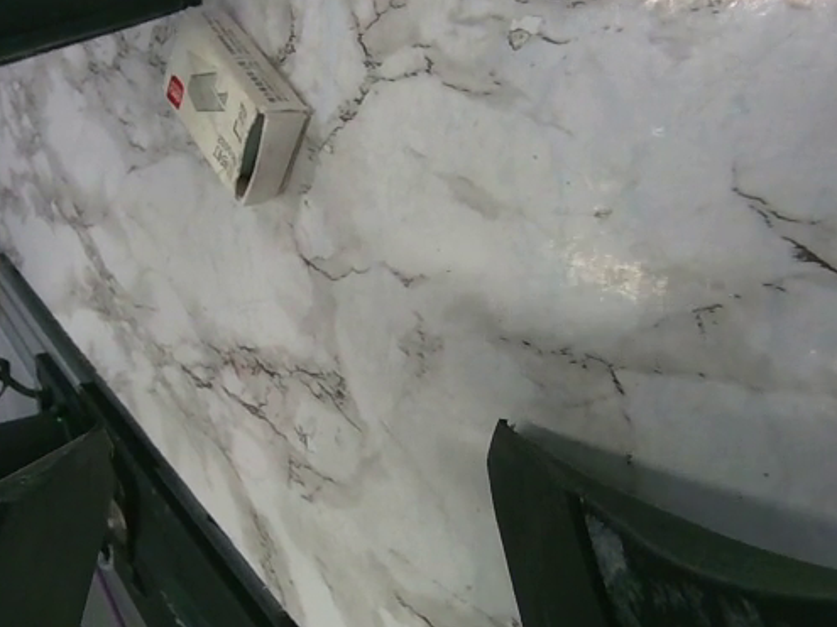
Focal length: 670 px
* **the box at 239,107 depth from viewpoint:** 18.5cm
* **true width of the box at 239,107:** 3.3cm
